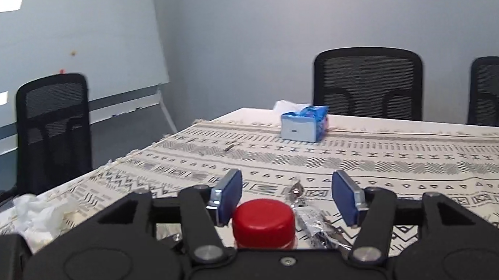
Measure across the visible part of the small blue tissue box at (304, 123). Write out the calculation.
Physical size ≈ 9.6 cm
Edge pixels: (304, 108), (304, 141)
Apparent size = 141 - 108 = 33 px
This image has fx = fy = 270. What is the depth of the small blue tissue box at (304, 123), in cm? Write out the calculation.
Distance from the camera = focal length × physical size / apparent size = 270 × 9.6 / 33 = 78.5 cm
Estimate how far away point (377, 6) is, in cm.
158.9
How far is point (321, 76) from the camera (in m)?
1.14
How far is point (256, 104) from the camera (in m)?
2.06
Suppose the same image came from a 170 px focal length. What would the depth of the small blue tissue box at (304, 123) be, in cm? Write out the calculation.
Distance from the camera = focal length × physical size / apparent size = 170 × 9.6 / 33 = 49.5 cm
